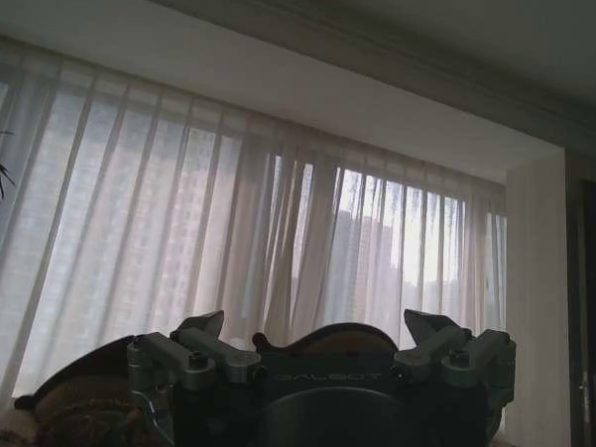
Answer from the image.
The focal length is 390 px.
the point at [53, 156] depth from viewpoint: 7 feet
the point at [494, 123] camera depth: 7 feet
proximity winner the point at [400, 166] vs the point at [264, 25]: the point at [264, 25]
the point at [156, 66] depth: 7 feet
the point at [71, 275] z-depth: 7 feet
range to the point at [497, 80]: 7 feet
